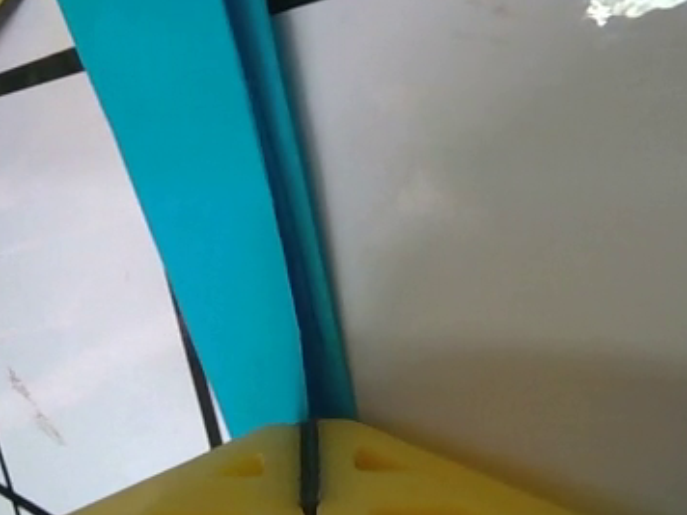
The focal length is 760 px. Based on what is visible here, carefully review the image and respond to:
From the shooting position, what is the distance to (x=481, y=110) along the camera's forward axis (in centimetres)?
7.1

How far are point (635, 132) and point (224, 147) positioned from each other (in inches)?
1.84

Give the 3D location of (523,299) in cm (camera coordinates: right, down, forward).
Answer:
(1.7, 0.4, 7.5)

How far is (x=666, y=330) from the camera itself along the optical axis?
67mm

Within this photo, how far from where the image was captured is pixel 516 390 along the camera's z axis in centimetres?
7.9

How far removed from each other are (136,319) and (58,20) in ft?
0.163

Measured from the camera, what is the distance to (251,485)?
0.252ft

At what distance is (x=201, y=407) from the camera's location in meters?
0.121

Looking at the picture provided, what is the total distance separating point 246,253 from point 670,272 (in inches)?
1.91

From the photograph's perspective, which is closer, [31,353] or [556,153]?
[556,153]

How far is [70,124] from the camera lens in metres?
0.120

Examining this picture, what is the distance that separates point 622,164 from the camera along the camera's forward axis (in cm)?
6.4

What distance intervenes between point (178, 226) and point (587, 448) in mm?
57

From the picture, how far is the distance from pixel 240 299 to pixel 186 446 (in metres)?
0.041

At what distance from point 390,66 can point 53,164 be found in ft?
0.251

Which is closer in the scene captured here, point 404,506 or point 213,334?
point 404,506

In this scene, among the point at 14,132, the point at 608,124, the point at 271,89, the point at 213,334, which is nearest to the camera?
the point at 608,124

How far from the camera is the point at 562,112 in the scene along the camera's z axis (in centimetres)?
6.6

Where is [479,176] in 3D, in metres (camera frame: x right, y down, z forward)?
(0.013, -0.008, 0.073)

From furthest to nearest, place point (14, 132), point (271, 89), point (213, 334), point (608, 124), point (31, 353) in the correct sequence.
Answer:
point (31, 353), point (14, 132), point (213, 334), point (271, 89), point (608, 124)

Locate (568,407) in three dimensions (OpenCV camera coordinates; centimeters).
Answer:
(2.1, 1.4, 7.6)

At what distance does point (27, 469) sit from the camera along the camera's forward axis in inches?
7.25

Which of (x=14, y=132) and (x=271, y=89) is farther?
(x=14, y=132)
